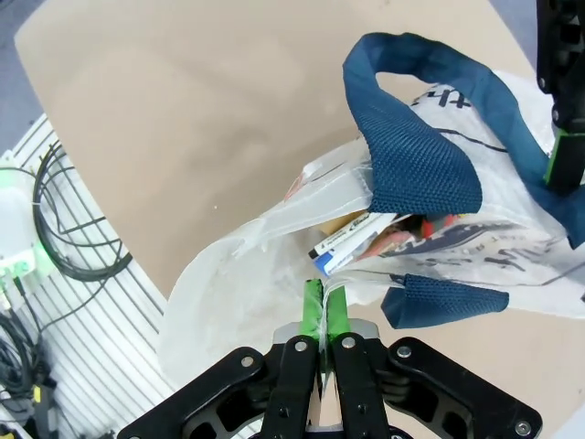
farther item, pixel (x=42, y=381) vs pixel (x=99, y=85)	Pixel (x=42, y=381)
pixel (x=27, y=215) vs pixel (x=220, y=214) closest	Pixel (x=220, y=214)
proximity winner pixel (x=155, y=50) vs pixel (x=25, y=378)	Pixel (x=155, y=50)
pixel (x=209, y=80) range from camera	34.4 cm
